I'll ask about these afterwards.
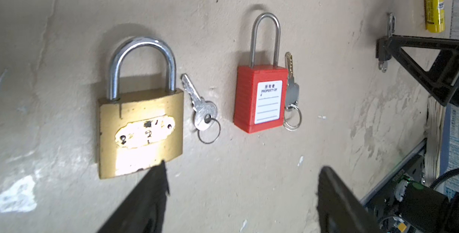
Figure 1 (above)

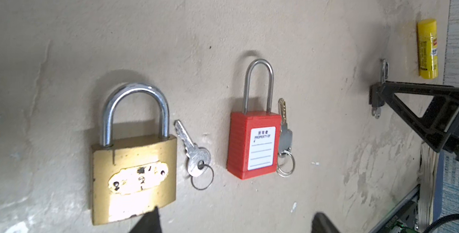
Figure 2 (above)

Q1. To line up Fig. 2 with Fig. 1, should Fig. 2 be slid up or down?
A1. Up.

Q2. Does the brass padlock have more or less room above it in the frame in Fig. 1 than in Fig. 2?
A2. Less.

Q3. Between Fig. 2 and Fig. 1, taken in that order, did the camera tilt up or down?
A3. Down.

